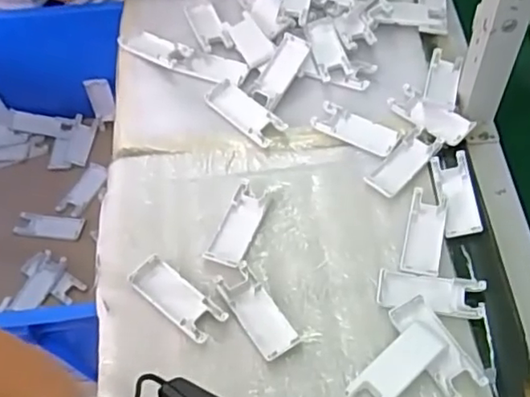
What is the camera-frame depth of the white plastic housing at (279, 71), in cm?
73.4
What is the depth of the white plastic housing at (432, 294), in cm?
59.3
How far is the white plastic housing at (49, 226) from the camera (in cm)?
95.3
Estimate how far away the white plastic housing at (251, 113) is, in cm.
71.2
